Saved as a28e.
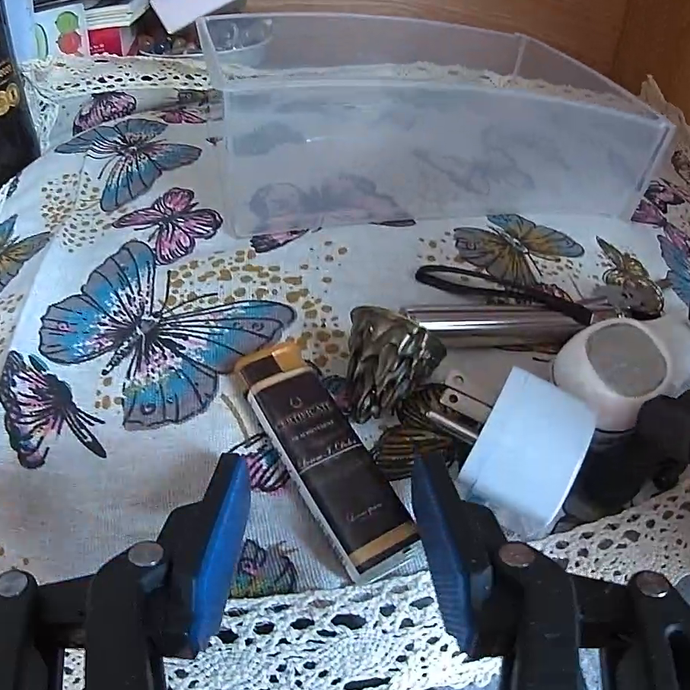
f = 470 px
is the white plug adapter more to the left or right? right
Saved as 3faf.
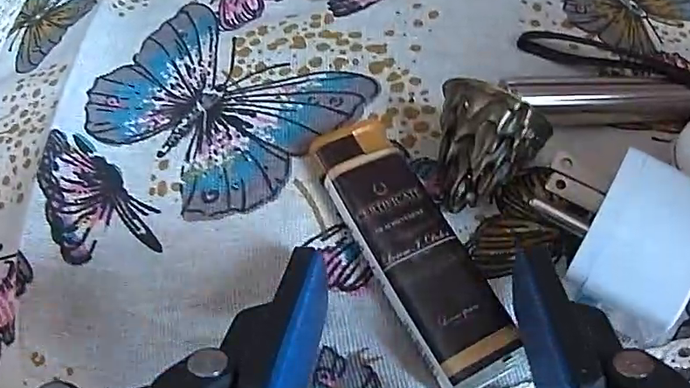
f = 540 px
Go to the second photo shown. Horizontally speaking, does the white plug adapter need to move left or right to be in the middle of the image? left
